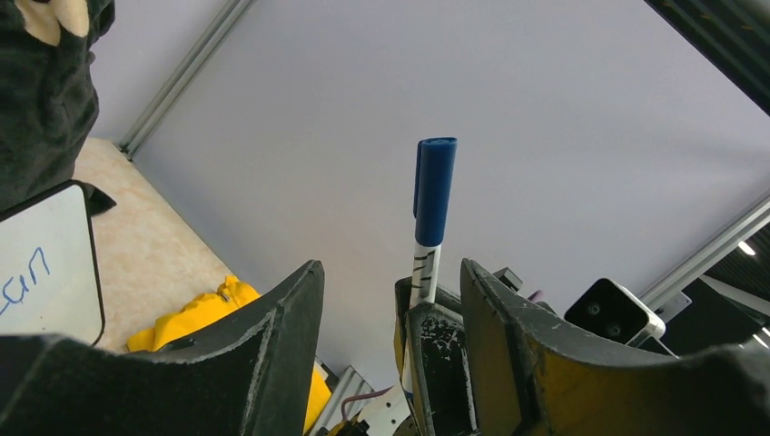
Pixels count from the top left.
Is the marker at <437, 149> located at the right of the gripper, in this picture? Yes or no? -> yes
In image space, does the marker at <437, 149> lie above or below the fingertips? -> The marker at <437, 149> appears above the fingertips in the image.
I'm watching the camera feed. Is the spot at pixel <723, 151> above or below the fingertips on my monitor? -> The spot at pixel <723, 151> appears above the fingertips in the image.
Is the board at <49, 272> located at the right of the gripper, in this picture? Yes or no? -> no
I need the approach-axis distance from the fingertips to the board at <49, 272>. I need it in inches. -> That'd be 4.7 inches.
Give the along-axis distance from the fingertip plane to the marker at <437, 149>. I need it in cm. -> 1.6 centimetres forward.
